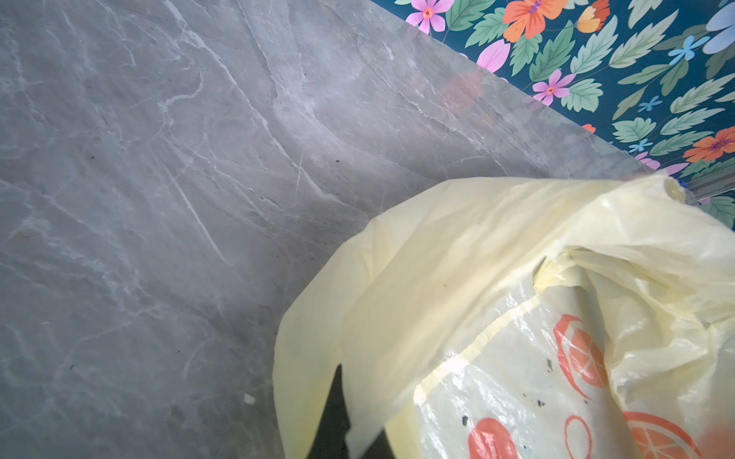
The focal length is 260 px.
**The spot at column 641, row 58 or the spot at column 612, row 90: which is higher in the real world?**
the spot at column 641, row 58

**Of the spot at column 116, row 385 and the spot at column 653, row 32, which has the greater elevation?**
the spot at column 653, row 32

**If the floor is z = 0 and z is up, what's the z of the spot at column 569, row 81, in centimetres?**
~2.8 centimeters

